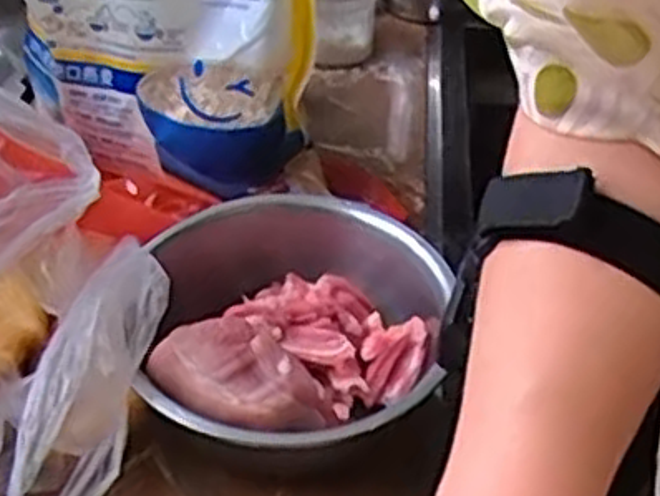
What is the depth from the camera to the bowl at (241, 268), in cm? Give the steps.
Edges: (137, 377), (443, 375)
Actual span across the view ~ 16.6 cm
Span in the image = sqrt((443 - 137)**2 + (377 - 375)**2) = 306 px
Focal length ~ 980 px
Depth = focal length * actual span / span in the image = 980 * 16.6 / 306 = 53.2 cm
